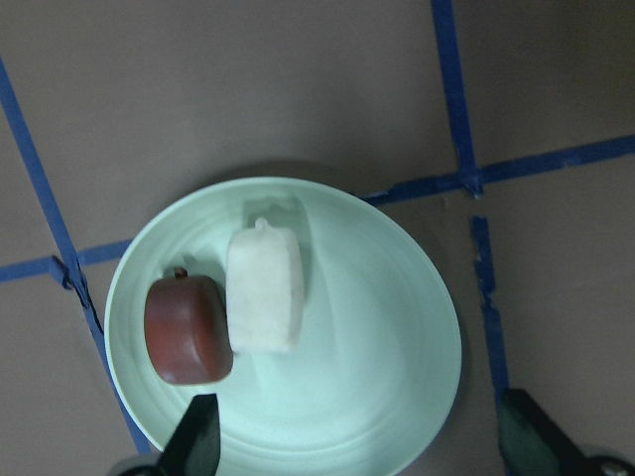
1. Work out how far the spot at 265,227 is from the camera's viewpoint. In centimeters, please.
23.5
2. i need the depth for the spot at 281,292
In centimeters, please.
23.1
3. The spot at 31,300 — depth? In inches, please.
11.1
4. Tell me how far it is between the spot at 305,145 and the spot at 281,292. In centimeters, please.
7.8
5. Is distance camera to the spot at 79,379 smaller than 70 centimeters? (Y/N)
Y
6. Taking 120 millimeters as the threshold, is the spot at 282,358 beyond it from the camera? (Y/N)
Y
